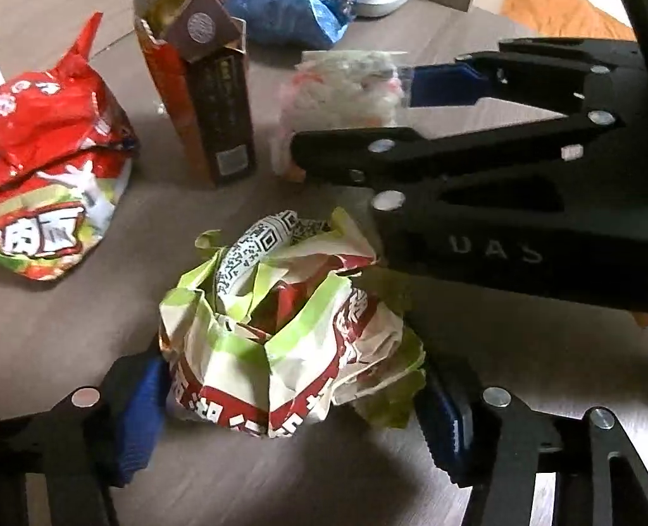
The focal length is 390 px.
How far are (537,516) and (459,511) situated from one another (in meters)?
0.032

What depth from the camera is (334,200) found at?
164mm

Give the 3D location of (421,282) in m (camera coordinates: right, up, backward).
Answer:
(0.038, -0.008, -0.147)

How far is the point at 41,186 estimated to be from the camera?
117mm

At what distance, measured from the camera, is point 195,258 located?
145 mm

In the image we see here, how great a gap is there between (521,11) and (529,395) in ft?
4.349

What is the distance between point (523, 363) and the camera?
13.1 centimetres

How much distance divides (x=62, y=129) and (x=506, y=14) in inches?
50.11

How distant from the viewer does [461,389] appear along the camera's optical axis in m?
0.084

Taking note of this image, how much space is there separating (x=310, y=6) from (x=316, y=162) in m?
0.123

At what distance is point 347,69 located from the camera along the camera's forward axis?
0.450ft

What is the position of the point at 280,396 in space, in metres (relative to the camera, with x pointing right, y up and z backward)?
(-0.008, -0.026, -0.072)

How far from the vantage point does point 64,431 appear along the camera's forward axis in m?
0.060

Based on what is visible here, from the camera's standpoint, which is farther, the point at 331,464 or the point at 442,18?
the point at 442,18

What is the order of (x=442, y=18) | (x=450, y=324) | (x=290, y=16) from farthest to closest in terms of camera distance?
(x=442, y=18) → (x=290, y=16) → (x=450, y=324)

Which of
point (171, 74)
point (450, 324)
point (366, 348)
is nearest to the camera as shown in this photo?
point (366, 348)

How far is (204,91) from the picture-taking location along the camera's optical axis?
120mm

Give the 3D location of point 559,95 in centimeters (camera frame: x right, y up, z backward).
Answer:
(8.7, 5.8, -11.3)

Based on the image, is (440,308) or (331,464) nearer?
(331,464)

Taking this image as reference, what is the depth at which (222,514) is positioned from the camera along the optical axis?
9.8 cm

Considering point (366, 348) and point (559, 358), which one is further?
point (559, 358)

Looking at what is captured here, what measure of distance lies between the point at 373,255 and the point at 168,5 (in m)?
0.092
